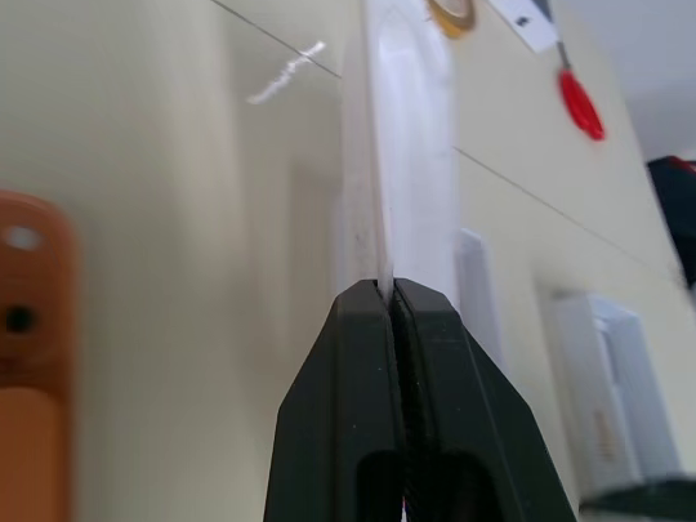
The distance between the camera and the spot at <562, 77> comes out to 53.9 cm.
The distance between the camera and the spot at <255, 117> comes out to 21.2 cm.
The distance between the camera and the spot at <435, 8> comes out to 37.5 cm.
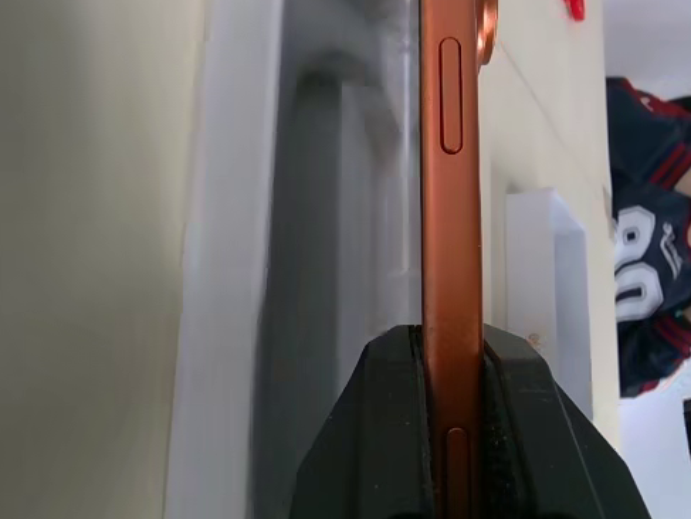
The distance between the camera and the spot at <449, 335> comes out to 7.7 cm.
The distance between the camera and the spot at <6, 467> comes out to 8.3 cm.
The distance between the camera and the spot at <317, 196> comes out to 15.1 cm.
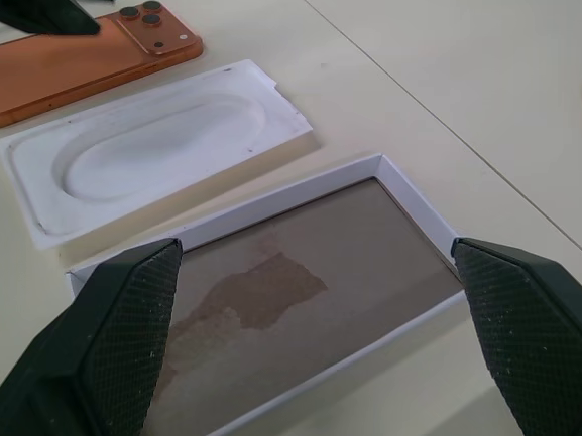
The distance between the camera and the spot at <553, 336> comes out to 6.6 cm.
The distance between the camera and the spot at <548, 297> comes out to 6.8 cm.
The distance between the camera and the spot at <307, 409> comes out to 17.0 cm.
